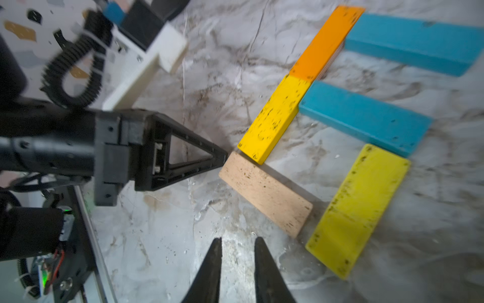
> Do we move right or left to line up with the pale plank at (266, 194)?
right
> Would moving the gripper 8cm in its pointing direction leave it still before the pale plank at (266, 194)?
No
